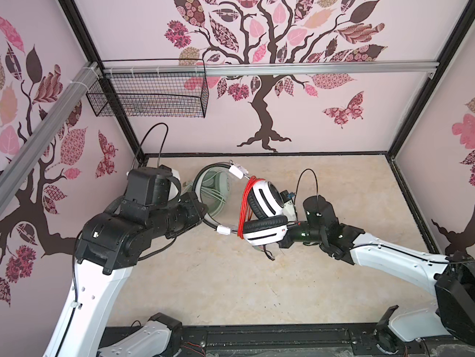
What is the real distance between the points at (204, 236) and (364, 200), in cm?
65.8
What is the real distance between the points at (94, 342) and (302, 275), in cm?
63.8
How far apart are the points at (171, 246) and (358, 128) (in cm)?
98.3
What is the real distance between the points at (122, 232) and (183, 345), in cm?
54.6
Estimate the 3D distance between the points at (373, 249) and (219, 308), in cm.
51.5
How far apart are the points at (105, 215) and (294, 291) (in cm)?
64.5
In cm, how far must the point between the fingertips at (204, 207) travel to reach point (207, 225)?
5.3
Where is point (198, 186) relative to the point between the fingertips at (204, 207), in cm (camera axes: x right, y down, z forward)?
-0.9, -5.3, -2.7
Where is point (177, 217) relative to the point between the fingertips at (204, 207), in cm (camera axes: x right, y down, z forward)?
-2.7, 0.4, -13.1
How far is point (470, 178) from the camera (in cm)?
83.9
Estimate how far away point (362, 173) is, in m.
1.169
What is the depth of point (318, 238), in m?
0.648
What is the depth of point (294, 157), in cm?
123.3
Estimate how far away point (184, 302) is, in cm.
83.1
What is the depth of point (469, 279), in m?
0.476
